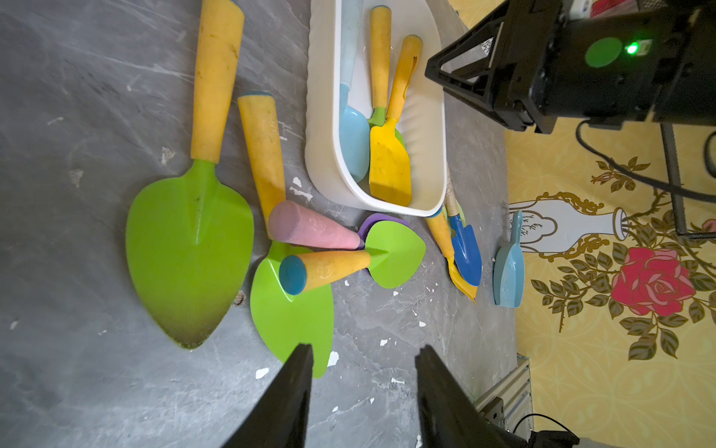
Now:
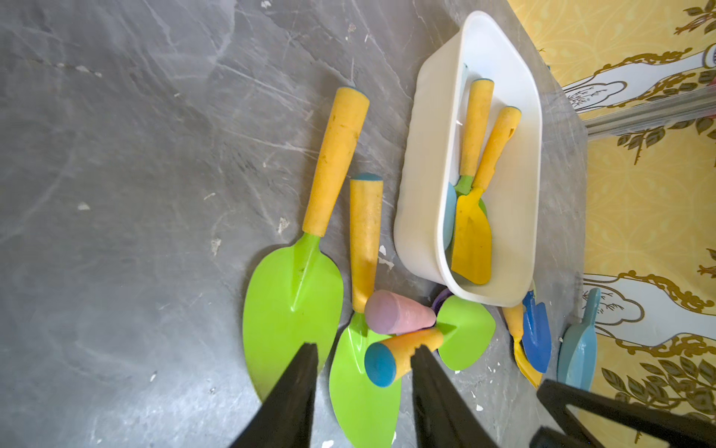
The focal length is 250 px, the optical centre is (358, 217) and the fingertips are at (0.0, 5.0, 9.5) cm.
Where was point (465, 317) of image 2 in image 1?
[395, 241]
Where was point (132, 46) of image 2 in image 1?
out of view
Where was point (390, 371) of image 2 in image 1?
[300, 276]
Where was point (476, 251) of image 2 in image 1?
[396, 178]
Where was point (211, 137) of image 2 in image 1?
[44, 52]
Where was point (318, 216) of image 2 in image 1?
[204, 139]
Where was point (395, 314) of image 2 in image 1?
[294, 217]
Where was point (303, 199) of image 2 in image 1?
[187, 128]
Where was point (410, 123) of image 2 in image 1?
[308, 51]
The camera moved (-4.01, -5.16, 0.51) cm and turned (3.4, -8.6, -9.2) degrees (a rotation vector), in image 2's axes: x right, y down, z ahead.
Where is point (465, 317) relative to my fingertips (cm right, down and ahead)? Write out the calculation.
Same point in image 1: (395, 241)
Lens distortion: small, but non-square pixels can throw off triangulation
Estimated depth ≈ 28.9 cm
Right of the camera ≈ 12.5 cm
Down from the camera ≈ 10.8 cm
From the fingertips = (right, down, depth) - fingertips = (12.5, 10.8, 28.9) - (0.0, 5.0, 9.5) = (12.5, 5.8, 19.4) cm
Would the fingertips close on that exact spot? no
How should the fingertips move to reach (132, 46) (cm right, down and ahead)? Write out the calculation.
Same point in image 1: out of view, so can't triangulate
Estimated depth ≈ 13.6 cm
Right of the camera ≈ -12.4 cm
Down from the camera ≈ -8.7 cm
From the fingertips = (right, down, depth) - fingertips = (-12.4, -8.7, 13.6) - (0.0, 5.0, 9.5) = (-12.4, -13.7, 4.1) cm
Would the fingertips close on that exact spot? no
